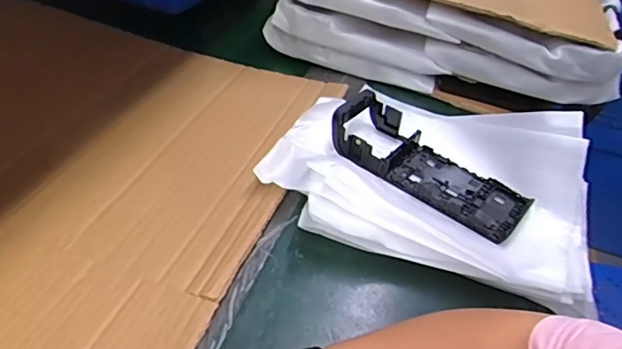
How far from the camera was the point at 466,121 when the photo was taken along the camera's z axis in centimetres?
62.2

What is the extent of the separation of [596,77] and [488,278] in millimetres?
369

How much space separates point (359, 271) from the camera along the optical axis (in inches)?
19.62

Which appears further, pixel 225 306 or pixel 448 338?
pixel 225 306

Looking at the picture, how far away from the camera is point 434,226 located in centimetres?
49.8

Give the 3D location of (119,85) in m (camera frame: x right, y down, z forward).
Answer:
(-0.247, -0.115, 0.691)

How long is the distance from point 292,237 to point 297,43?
14.20 inches

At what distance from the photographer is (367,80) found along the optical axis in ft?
2.53

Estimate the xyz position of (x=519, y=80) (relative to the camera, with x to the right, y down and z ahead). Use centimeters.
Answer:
(28.0, -12.6, 72.2)

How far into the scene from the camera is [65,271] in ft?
1.46

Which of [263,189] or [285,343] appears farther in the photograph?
[263,189]

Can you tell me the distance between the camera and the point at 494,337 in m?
0.37

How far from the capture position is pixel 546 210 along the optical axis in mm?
556

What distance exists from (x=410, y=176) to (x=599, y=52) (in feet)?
1.00

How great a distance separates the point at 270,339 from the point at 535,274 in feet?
0.78

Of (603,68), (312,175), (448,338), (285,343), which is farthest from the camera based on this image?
(603,68)

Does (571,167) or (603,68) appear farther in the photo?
(603,68)

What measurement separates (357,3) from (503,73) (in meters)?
0.22

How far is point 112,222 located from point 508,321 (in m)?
0.35

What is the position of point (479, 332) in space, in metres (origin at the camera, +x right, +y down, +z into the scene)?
(0.117, 0.109, 0.371)

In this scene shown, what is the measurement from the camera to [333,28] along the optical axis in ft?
2.43

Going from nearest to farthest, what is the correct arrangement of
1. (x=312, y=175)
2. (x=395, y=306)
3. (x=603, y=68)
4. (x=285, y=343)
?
1. (x=285, y=343)
2. (x=395, y=306)
3. (x=312, y=175)
4. (x=603, y=68)

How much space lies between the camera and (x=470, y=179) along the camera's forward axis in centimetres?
58.3
